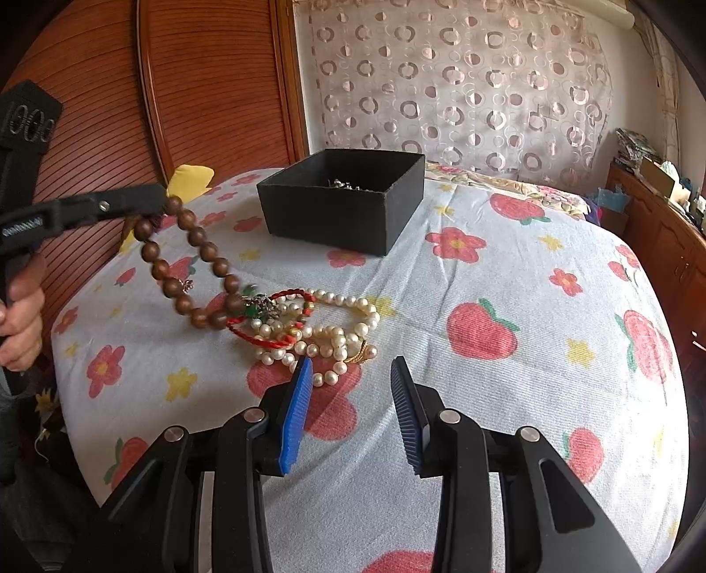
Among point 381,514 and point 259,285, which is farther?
point 259,285

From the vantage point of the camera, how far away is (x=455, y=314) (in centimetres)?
16.8

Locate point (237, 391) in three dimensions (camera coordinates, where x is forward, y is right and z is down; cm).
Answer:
(14.1, -6.6, 5.4)

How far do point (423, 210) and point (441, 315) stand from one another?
15.4cm

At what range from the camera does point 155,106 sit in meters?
0.527

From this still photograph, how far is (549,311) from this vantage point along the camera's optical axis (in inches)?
6.35

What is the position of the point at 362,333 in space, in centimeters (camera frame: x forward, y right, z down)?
(15.5, 0.7, 2.1)

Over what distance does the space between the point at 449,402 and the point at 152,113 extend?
1012mm

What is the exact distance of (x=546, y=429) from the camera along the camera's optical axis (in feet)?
0.339

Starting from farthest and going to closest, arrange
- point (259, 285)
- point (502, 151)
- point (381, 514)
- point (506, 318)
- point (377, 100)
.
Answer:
point (377, 100) → point (502, 151) → point (259, 285) → point (506, 318) → point (381, 514)

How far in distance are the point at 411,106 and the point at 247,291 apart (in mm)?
2037

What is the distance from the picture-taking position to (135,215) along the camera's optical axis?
116 mm

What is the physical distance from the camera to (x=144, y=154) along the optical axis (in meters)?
0.602

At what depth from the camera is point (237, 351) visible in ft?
0.532

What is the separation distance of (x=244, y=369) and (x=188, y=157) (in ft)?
3.121

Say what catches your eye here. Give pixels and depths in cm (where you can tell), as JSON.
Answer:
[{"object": "red cord bracelet", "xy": [269, 337]}, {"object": "floral bedcover", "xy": [508, 273], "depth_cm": 19.4}, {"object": "pearl strand", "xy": [327, 335]}, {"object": "wooden bead bracelet", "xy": [190, 260]}, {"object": "small green-and-silver charm", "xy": [260, 306], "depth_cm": 16.5}]

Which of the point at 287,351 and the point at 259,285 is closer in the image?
the point at 287,351

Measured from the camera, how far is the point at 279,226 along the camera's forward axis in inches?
9.91
